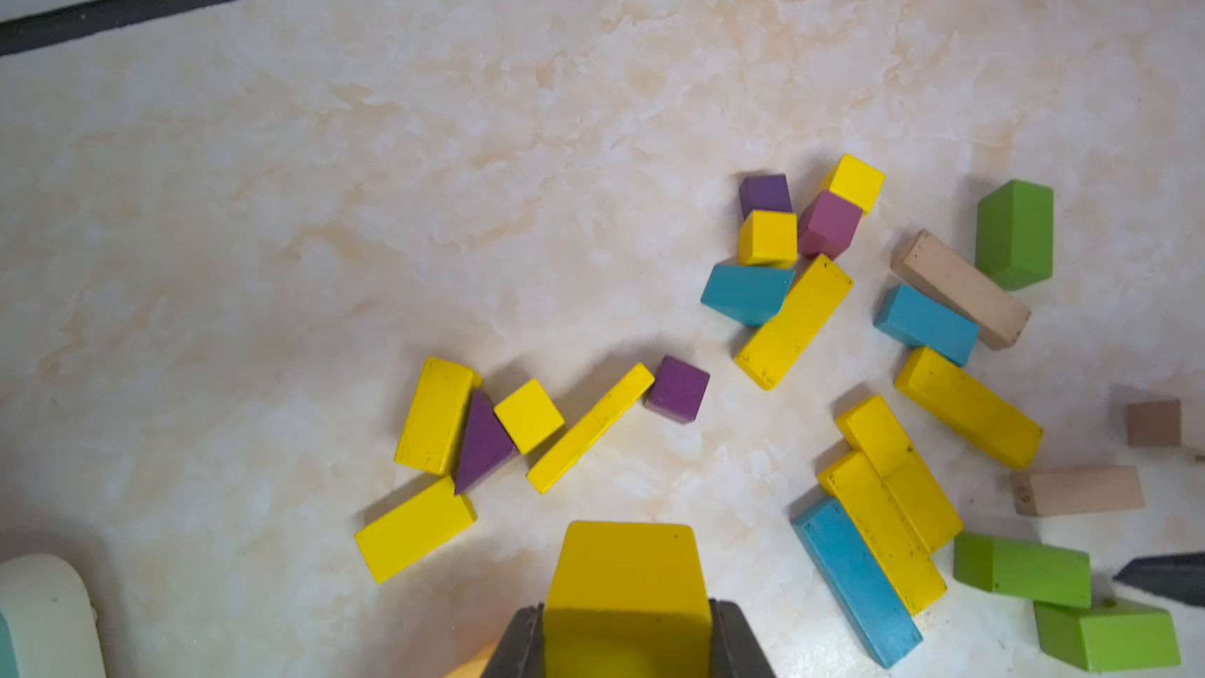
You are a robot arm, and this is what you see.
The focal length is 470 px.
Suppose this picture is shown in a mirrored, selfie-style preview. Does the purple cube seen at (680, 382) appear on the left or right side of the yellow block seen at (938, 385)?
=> right
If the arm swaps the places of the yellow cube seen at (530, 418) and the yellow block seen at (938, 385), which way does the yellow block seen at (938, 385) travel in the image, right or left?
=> left
